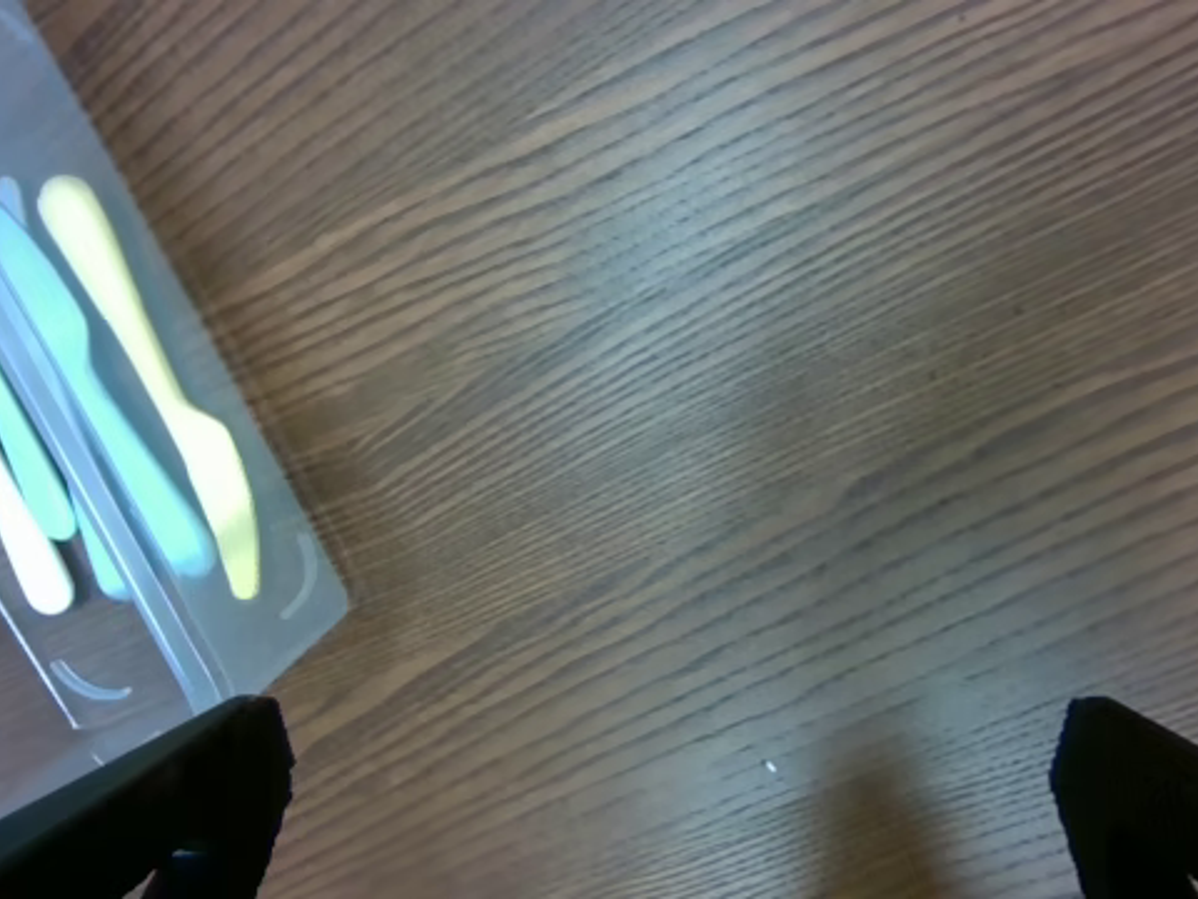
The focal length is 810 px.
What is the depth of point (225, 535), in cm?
32.7
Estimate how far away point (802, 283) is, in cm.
27.8
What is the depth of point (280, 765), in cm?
9.6
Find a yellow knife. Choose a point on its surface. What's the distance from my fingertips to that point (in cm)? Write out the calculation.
Where the fingertips would meet: pixel (657, 743), depth ≈ 9.5 cm
Yellow knife: pixel (71, 208), depth ≈ 30.4 cm
Forward = object depth - fingertip depth = 30.4 - 9.5 = 20.9 cm
Right of the fingertips ≈ -22.3 cm
Down from the fingertips ≈ -12.5 cm
Distance = sqrt(forward^2 + right^2 + down^2) = sqrt(20.9^2 + (-22.3)^2 + (-12.5)^2) = 33.0 cm
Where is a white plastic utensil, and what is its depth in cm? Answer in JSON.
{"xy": [36, 563], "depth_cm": 34.3}
